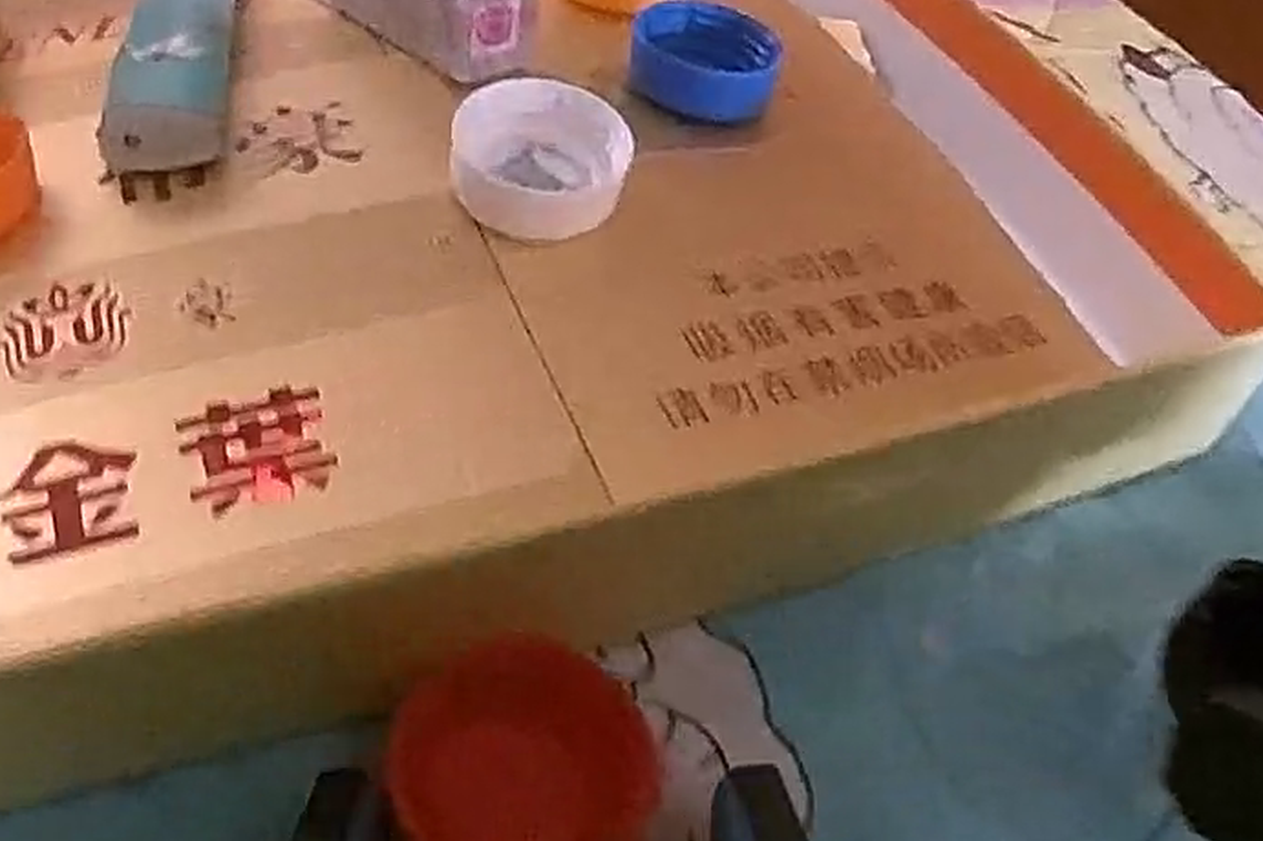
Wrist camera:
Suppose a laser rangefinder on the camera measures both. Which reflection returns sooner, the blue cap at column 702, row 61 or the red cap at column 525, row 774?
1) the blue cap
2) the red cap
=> 2
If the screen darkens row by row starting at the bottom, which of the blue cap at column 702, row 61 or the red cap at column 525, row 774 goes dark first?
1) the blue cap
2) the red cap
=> 2
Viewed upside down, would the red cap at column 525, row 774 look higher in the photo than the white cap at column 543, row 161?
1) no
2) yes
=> 2
